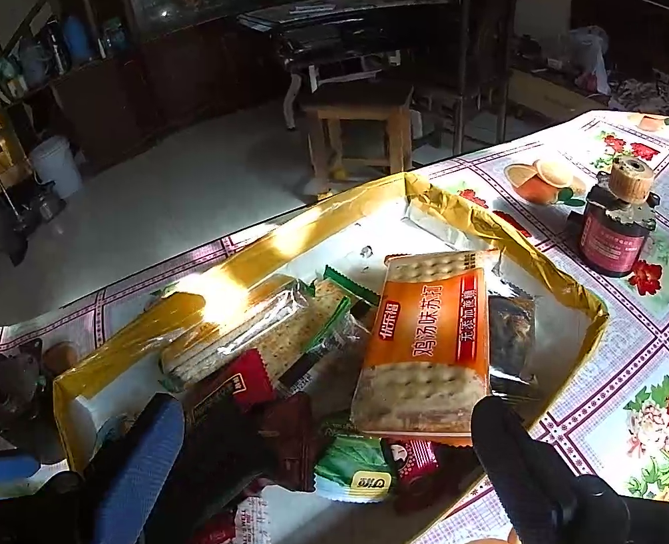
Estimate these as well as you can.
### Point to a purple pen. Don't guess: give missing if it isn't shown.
missing

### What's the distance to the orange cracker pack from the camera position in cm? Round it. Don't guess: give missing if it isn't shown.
18 cm.

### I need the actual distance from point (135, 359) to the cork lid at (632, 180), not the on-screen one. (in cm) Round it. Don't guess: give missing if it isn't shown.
35 cm.

